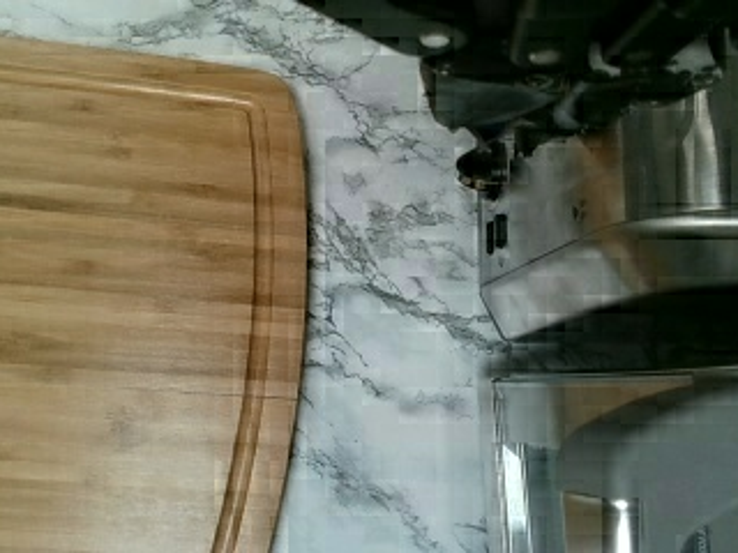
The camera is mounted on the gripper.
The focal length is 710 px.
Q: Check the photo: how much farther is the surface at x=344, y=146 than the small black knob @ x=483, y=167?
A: Approx. 6.4 cm
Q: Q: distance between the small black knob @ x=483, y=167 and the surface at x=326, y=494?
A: Approx. 17.9 cm
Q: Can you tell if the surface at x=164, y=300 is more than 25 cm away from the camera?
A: Yep
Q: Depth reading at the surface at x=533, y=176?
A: Approx. 28.8 cm
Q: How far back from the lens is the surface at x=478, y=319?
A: Approx. 38.2 cm
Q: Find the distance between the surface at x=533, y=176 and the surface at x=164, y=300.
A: Approx. 18.4 cm
